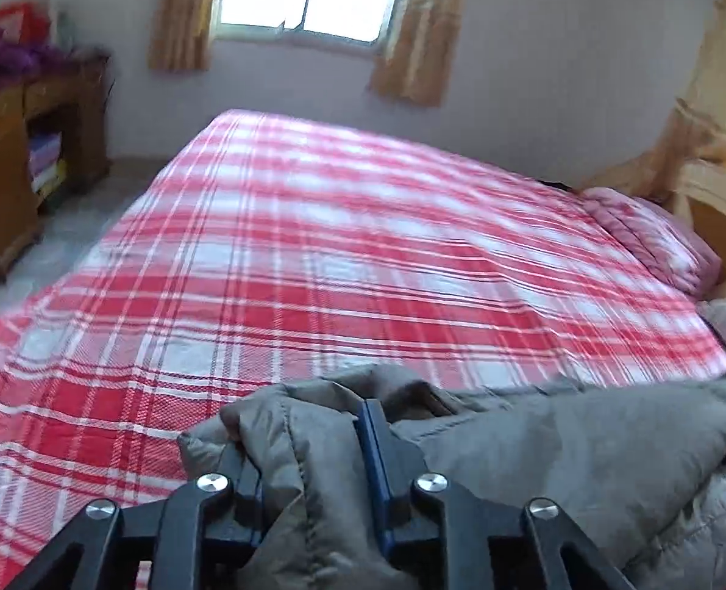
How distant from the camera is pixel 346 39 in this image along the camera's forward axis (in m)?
1.759

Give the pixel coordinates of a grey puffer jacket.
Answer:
[587,454]

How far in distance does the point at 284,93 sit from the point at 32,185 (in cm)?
139.6

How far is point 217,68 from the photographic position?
1.690m

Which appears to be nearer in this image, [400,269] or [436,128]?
[400,269]

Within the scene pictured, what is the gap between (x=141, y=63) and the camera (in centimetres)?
154.2

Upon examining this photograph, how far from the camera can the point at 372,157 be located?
3.324 ft

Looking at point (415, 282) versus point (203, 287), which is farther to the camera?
point (415, 282)

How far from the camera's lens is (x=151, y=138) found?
182.5 centimetres

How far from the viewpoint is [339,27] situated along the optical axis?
1.760 meters

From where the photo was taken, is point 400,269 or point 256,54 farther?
point 256,54

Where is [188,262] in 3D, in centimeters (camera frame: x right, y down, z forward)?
(-20.6, -4.1, 41.3)

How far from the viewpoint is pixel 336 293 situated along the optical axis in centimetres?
44.0

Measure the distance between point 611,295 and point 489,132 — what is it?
69.22 inches

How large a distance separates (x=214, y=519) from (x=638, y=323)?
0.849m

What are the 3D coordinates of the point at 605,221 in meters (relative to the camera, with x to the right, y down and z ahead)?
(0.979, -0.301, 1.261)

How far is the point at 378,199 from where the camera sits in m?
0.738

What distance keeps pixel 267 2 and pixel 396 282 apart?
203.3 centimetres
